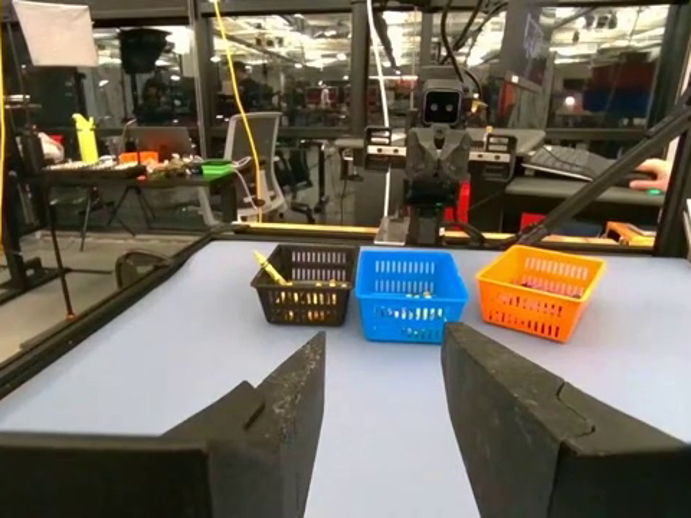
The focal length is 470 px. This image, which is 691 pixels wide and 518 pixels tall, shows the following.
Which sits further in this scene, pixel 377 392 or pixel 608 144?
pixel 608 144

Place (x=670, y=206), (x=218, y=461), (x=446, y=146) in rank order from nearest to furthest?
(x=218, y=461) → (x=446, y=146) → (x=670, y=206)

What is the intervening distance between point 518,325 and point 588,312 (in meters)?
0.115

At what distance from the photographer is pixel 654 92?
3.277m

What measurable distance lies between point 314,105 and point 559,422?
3.584m

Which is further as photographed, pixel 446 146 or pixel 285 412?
pixel 446 146

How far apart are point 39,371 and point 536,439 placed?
1.586ft

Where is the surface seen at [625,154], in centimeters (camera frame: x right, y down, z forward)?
(40.0, -14.9, 67.3)

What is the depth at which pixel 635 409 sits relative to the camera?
0.389 meters

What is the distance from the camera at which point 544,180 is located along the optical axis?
1.089m

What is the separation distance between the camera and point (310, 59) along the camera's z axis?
133.14 inches

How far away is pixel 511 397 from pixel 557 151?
1.292m

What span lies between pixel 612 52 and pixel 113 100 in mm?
3663

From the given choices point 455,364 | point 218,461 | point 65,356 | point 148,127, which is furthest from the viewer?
point 148,127

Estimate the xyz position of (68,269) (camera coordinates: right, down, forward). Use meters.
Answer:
(-1.827, 0.071, 3.006)

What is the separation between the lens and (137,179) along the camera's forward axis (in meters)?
2.004

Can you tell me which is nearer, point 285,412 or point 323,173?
point 285,412

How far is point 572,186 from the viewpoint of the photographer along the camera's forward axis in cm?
104.9

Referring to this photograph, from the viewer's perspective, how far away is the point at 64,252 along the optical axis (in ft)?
10.945

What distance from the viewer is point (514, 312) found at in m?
0.504

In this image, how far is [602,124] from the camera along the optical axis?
3.430 metres

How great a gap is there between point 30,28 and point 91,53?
0.428m

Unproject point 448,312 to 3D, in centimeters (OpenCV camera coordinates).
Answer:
(10.1, 5.3, 46.2)
